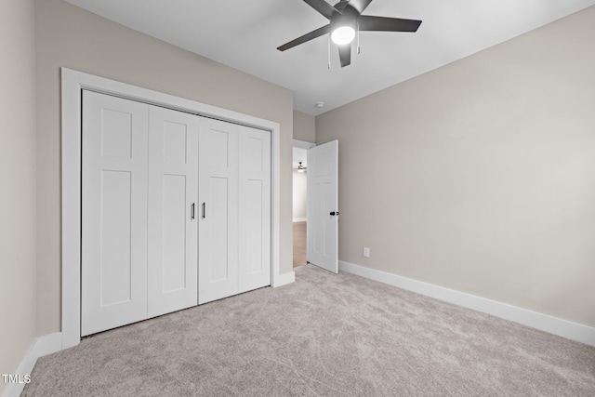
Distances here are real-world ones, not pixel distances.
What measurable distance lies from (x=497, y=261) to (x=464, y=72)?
2.00 m

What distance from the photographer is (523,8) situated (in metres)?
1.97

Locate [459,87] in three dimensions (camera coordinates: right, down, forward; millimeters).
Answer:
(1765, -1204, 2691)

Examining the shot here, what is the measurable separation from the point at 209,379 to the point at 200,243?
4.46 ft

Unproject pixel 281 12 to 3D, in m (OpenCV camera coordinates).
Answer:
(-0.13, -1.51, 2.01)

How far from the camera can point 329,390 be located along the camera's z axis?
1458 millimetres

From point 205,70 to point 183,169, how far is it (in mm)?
1115

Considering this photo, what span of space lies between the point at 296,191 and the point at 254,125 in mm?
8145

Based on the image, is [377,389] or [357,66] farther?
[357,66]

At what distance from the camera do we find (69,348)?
73.5 inches

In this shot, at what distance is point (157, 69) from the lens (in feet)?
7.74

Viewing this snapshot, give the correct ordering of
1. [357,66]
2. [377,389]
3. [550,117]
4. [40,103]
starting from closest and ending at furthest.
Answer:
[377,389], [40,103], [550,117], [357,66]

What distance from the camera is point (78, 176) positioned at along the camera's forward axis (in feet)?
6.38

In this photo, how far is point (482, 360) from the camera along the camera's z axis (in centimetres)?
175

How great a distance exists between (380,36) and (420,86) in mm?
1026

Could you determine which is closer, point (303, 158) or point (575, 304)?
point (575, 304)

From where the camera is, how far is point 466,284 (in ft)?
8.74

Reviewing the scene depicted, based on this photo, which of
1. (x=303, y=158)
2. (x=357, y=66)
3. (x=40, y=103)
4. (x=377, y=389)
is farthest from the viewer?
(x=303, y=158)

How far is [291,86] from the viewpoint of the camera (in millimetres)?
3328

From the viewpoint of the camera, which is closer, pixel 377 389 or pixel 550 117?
pixel 377 389

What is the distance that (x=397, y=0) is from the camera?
1.86 metres

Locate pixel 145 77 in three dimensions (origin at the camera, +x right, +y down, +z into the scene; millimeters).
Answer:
(-1404, -1117, 2285)

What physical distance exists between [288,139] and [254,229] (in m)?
1.30
